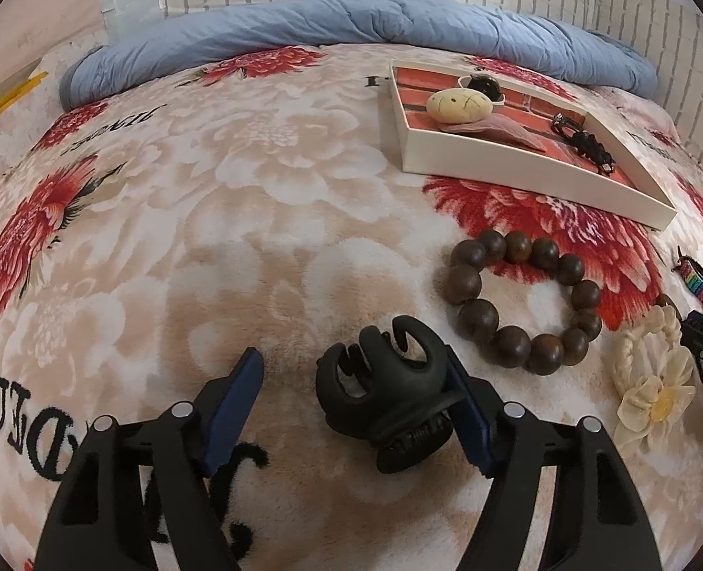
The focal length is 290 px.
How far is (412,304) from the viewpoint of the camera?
0.451 ft

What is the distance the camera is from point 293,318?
0.13 metres

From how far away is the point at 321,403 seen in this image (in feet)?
0.30

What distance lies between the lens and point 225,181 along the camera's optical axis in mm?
191

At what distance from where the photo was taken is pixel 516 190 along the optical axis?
19.2 centimetres

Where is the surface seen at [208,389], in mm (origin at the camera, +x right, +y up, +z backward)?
(-45, -33, -81)

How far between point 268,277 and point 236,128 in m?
0.19

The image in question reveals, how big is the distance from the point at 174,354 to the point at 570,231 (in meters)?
0.26

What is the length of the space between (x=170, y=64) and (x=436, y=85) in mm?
647

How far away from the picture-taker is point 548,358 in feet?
0.36

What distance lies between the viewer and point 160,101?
349mm

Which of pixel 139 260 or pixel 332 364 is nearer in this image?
pixel 332 364

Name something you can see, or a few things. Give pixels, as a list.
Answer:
- brown wooden bead bracelet (524, 303)

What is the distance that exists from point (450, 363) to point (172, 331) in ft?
0.41

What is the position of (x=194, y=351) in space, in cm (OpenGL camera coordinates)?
(-7.2, -3.1, -12.0)

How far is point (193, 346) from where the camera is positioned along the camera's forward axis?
4.77 inches

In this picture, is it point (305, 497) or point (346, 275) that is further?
point (346, 275)

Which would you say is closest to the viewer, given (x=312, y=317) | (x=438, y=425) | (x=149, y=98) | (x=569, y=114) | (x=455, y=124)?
(x=438, y=425)
